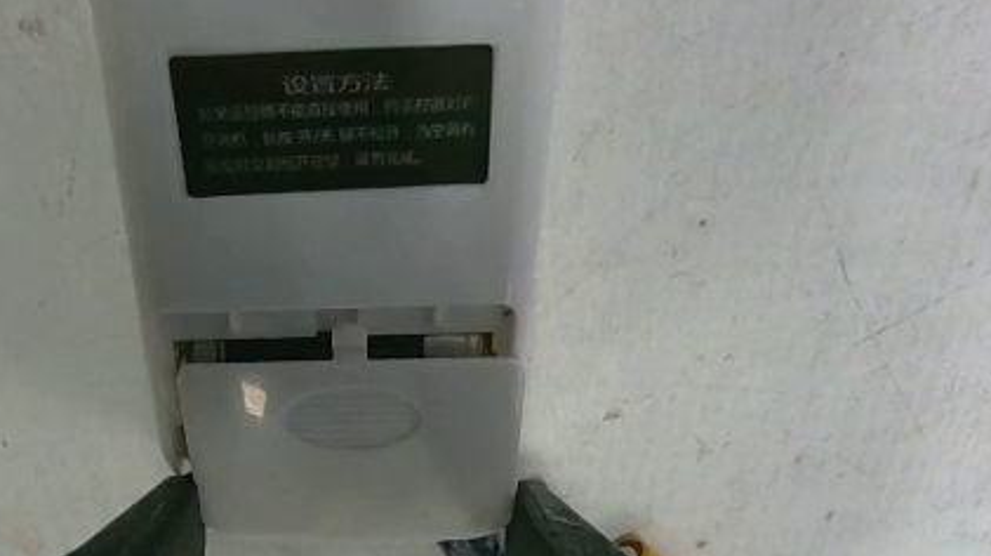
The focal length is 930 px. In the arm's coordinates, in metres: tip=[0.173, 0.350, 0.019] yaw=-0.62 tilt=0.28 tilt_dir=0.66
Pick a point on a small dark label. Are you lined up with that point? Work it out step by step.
Small dark label: pixel (333, 118)
Where the gripper would land: (353, 504)
Offset right in the picture ≈ -0.003 m
Offset up in the picture ≈ 0.064 m
Picture right, in the arm's axes = (cos(yaw), sin(yaw)) = (cos(-0.62), sin(-0.62)) = (0.814, -0.581)
Picture up, in the arm's axes = (-sin(yaw), cos(yaw)) = (0.581, 0.814)
Move = offset right × picture right + offset up × picture up = -0.003 × (0.814, -0.581) + 0.064 × (0.581, 0.814) = (0.035, 0.054) m
Goal = tip + move = (0.173, 0.350) + (0.035, 0.054) = (0.208, 0.404) m
Length of the move = √(0.035² + 0.054²) = 0.064 m
Lined up (within 0.02 m)? 0.064 ≥ 0.02, so no
